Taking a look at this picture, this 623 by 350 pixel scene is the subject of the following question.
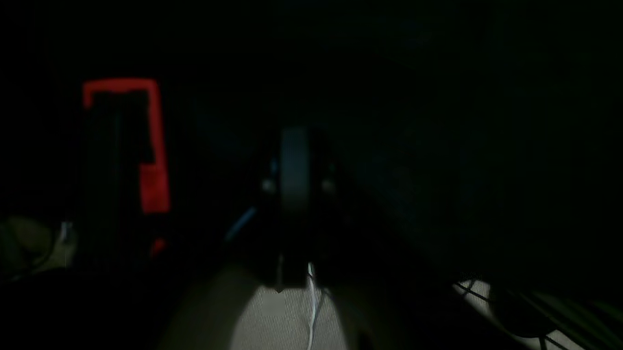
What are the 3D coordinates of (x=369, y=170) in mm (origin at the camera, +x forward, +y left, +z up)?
(166, -25, 2)

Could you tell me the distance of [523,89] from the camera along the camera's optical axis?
16.7 cm

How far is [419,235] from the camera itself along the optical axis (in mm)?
174

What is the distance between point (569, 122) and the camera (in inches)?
6.75

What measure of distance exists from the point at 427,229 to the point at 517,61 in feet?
0.272

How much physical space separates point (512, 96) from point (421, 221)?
0.068 meters

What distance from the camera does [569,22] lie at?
0.164 meters

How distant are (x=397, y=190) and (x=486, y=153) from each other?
43mm

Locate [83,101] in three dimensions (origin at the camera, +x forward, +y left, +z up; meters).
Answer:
(0.150, 0.095, 0.031)

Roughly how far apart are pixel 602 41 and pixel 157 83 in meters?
0.191

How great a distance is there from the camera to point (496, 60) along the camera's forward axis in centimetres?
16.4

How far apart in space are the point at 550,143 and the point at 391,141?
7.3cm

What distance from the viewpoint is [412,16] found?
157mm

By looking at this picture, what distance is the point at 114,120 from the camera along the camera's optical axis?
13.0 centimetres

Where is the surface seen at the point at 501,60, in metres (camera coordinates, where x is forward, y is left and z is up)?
(0.164, -0.081, 0.049)

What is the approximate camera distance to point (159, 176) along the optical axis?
15.2 cm

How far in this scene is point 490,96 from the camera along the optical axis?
166 millimetres

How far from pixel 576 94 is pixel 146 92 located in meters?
0.184
